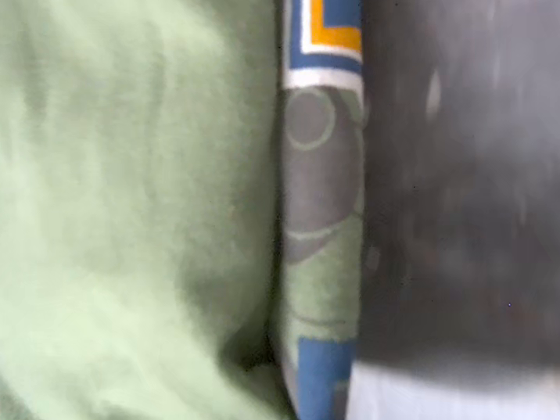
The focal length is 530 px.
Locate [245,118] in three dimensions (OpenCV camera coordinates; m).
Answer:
(-0.006, -0.017, 0.104)

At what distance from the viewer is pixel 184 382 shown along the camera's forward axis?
119mm

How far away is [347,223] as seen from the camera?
0.321 ft

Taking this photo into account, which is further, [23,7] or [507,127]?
[23,7]

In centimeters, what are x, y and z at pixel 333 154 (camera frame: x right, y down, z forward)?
(1.0, -1.0, 9.6)

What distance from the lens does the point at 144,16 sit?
4.28 inches

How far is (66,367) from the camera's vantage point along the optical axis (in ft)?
0.481

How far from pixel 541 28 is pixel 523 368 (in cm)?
6.2

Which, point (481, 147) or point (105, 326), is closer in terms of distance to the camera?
point (481, 147)

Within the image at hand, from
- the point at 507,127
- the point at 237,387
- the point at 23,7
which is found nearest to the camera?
the point at 507,127

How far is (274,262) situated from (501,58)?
6.1cm

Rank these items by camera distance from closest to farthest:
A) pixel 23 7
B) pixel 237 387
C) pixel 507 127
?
pixel 507 127
pixel 237 387
pixel 23 7

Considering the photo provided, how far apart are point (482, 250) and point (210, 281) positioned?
0.055m

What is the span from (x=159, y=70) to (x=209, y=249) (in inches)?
1.39

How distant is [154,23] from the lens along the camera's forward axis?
0.108 metres

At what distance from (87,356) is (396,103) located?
9.4 cm

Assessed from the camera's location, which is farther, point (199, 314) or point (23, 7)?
point (23, 7)

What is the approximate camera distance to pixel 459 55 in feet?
0.315

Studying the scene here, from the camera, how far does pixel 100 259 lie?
0.120m

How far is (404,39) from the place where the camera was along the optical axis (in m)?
0.103

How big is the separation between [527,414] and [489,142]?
0.172 ft

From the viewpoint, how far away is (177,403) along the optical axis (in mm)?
124

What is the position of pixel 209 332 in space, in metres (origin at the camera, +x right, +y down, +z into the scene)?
(-0.013, 0.022, 0.111)
